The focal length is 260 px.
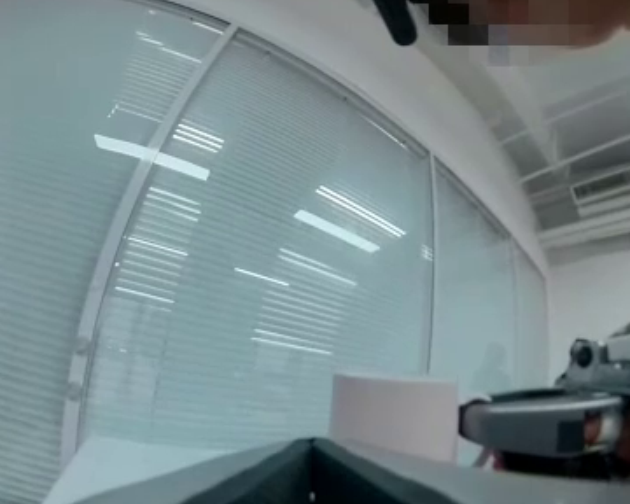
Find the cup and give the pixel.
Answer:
(394, 413)

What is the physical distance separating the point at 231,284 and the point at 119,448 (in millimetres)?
457

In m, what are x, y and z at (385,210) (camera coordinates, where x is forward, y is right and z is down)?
(1.108, 0.293, -0.175)

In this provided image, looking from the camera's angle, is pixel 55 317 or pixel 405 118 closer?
pixel 55 317

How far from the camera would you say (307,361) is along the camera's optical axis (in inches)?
27.85

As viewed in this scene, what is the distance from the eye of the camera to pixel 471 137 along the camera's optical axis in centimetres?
203.1

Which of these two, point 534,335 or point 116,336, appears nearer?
point 116,336

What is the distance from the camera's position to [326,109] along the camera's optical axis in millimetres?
1101

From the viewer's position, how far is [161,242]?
0.588 meters

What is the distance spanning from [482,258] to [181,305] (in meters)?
1.667

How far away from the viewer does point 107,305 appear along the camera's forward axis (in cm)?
47.2

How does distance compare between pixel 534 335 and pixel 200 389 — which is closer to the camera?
pixel 200 389

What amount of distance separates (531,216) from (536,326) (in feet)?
4.144

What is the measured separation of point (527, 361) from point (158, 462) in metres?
2.472

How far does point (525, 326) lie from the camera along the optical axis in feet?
5.815

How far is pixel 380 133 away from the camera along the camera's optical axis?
128.0 cm

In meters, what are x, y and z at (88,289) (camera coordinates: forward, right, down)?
(0.454, -0.487, 0.059)

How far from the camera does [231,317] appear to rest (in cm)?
62.8
